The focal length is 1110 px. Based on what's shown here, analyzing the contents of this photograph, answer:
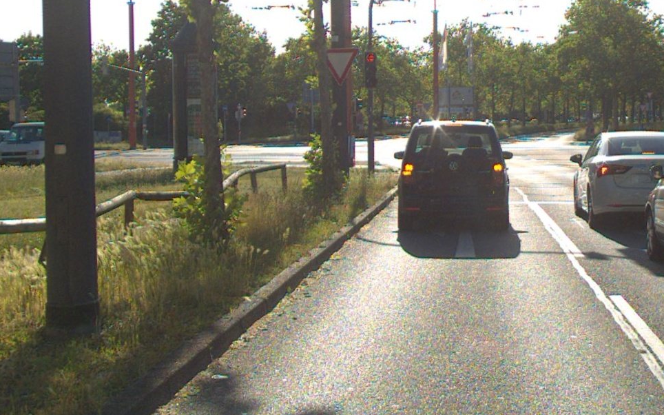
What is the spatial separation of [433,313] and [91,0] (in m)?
3.75

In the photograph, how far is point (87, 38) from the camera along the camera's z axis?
7635mm

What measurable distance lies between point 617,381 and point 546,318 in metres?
2.12

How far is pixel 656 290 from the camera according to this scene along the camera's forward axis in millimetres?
10478

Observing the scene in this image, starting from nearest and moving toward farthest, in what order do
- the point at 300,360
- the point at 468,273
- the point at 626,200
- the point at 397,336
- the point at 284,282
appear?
1. the point at 300,360
2. the point at 397,336
3. the point at 284,282
4. the point at 468,273
5. the point at 626,200

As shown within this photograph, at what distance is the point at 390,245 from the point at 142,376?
856 cm

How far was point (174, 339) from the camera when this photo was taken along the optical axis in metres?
7.56

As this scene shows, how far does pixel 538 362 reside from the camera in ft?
24.0

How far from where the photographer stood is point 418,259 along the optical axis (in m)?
13.2

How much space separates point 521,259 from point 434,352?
5564 millimetres

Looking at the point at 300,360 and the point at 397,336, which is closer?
the point at 300,360

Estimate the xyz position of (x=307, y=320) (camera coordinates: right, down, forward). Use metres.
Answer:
(-0.19, 0.87, 9.13)

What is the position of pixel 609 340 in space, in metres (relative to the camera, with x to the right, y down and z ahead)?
(2.03, 0.94, 8.06)

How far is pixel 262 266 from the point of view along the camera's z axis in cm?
1121

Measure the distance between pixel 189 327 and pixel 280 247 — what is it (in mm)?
4389

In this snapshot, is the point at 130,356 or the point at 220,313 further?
the point at 220,313

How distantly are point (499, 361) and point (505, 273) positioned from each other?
4.30 m

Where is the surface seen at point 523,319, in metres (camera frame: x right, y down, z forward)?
(1.54, 0.86, 8.96)

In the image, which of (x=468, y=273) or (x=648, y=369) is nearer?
(x=648, y=369)

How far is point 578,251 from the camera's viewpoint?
13.6 meters

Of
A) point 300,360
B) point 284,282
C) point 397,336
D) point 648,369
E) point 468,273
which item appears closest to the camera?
point 648,369

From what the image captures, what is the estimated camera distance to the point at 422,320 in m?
9.09

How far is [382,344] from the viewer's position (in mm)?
8118
